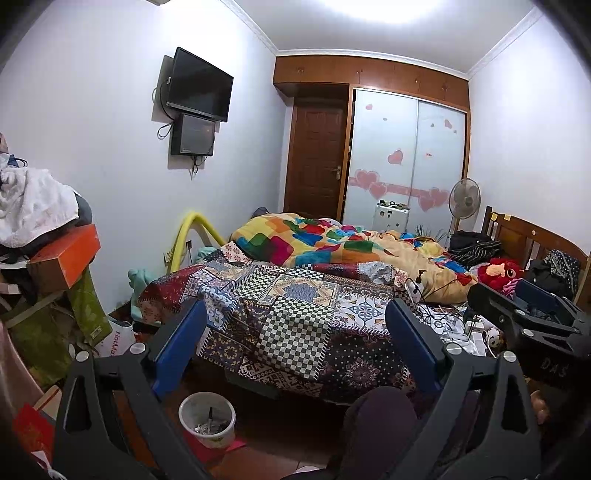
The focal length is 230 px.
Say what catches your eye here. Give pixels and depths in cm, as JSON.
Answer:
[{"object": "bed", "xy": [295, 314], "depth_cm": 66.9}, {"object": "white bin", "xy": [207, 417], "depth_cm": 58.8}]

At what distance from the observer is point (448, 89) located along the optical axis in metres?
1.867

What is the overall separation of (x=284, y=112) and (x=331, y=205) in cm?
159.0

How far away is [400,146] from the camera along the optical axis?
229.3 cm

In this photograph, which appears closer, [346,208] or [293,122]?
[346,208]

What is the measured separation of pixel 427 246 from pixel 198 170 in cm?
185.0

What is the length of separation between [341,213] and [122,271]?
233.3 cm

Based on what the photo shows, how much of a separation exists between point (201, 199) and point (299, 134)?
6.788 ft

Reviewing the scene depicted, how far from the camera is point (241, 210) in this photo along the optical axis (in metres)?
2.424

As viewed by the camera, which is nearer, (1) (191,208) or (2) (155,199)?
(2) (155,199)

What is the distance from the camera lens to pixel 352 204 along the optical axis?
2.614 metres

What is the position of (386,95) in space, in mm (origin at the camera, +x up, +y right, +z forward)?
(1707, 1085, 2166)

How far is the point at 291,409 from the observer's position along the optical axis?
73.4 centimetres

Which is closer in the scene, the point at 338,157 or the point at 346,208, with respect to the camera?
the point at 346,208

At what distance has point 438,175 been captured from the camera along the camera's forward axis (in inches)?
88.63

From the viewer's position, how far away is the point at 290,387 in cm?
56.6

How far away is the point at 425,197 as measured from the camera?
236.0cm

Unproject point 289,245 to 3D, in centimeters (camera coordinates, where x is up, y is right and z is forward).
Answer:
(-4.0, -3.4, 120.5)
